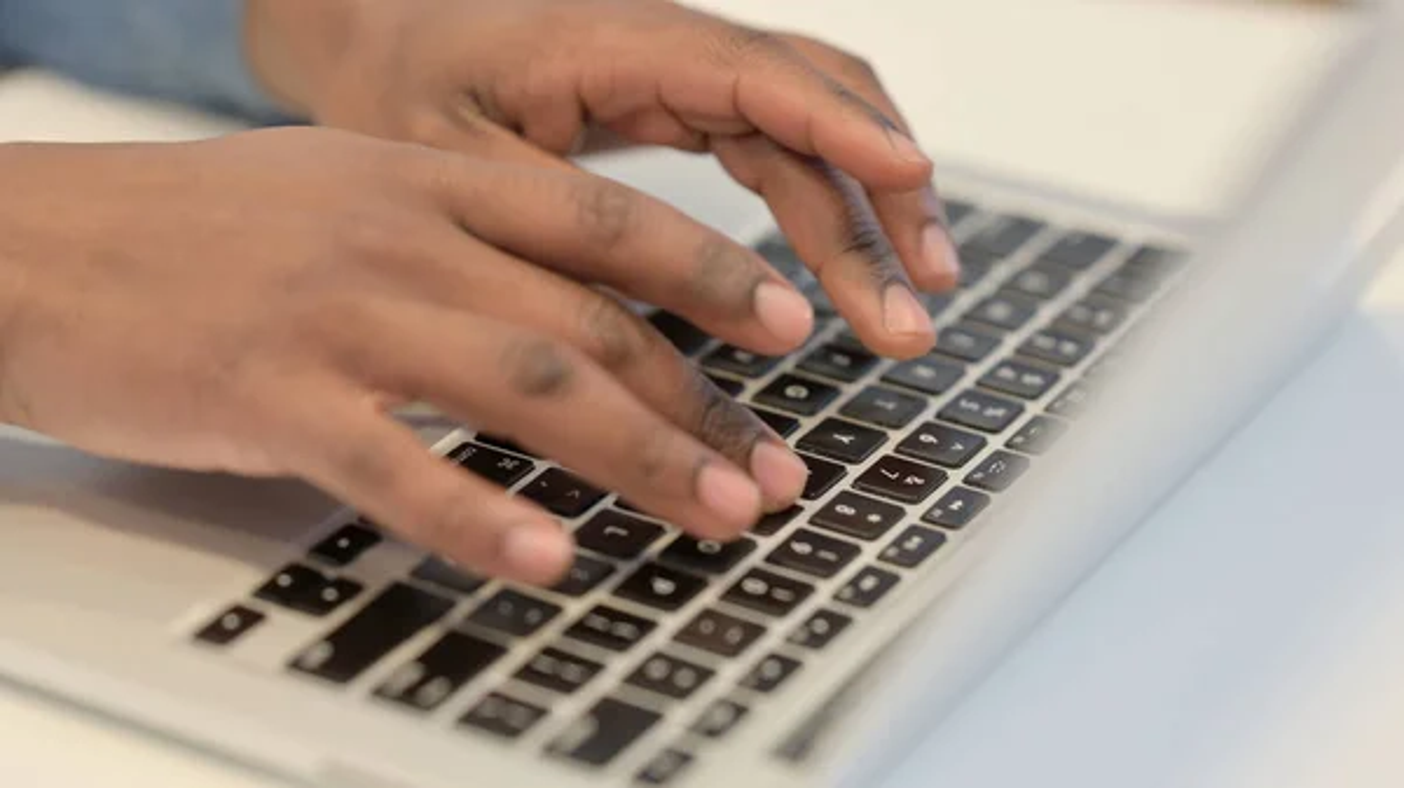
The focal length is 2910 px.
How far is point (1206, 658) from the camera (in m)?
0.677
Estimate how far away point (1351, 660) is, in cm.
68.1
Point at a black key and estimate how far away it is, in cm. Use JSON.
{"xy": [370, 632], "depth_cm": 64.9}
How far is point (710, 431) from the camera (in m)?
0.691
